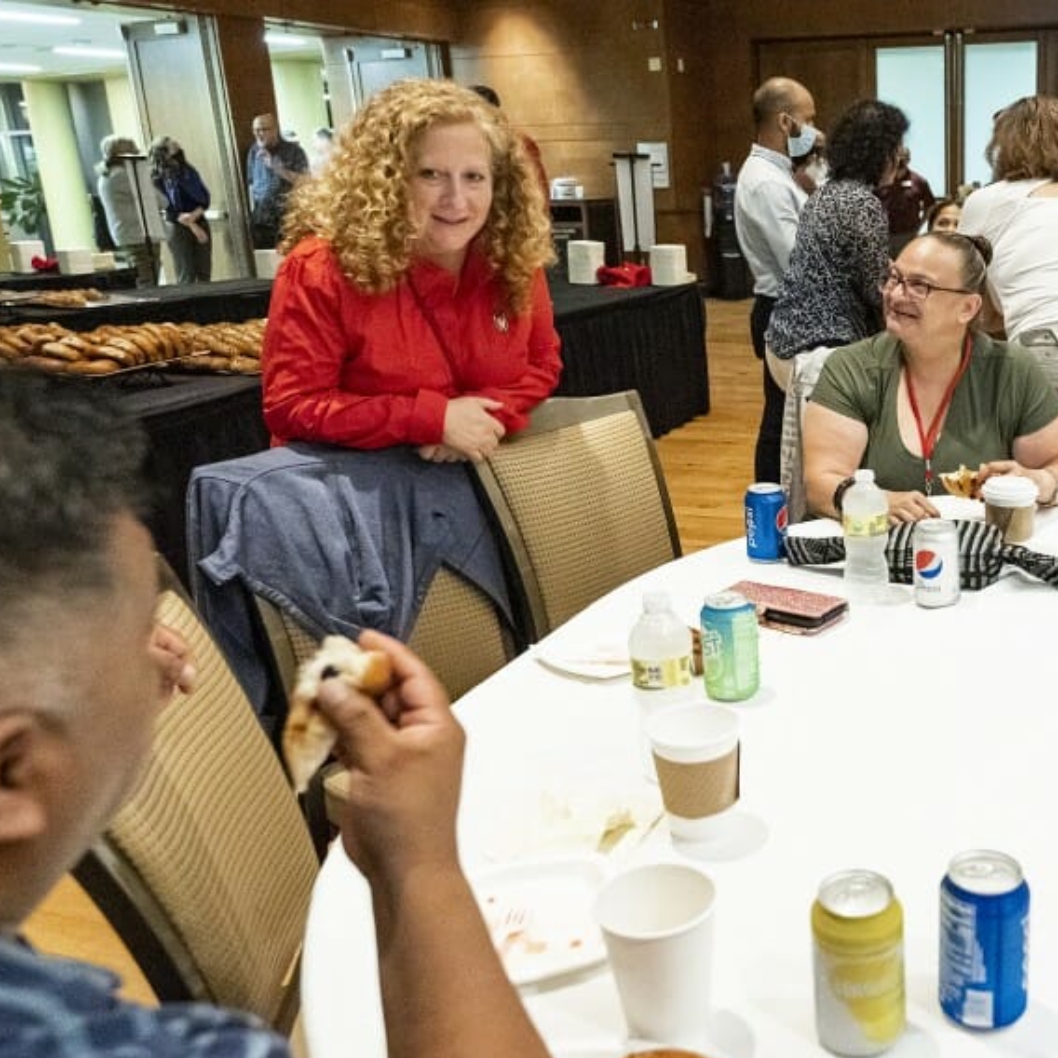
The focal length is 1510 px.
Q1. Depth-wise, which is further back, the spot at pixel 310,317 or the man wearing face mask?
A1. the man wearing face mask

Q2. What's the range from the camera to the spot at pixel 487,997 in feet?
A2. approx. 3.3 feet

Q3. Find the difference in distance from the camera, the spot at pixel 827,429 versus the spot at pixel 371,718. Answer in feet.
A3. approx. 5.1 feet

